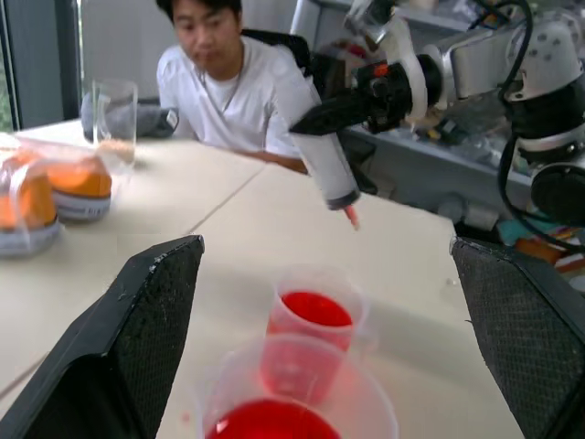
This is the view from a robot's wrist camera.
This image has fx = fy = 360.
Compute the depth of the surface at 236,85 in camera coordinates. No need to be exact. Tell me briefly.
It's roughly 959 millimetres from the lens.
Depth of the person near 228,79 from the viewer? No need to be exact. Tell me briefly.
952 millimetres or so.
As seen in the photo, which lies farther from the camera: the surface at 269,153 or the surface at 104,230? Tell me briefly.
My answer is the surface at 269,153.
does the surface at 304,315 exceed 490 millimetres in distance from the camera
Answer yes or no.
no
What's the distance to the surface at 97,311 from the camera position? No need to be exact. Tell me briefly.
I'd estimate 62 millimetres.
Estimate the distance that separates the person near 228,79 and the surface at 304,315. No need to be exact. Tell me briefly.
It's about 818 millimetres.
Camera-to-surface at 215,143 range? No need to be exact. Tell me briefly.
The depth is 1034 millimetres.
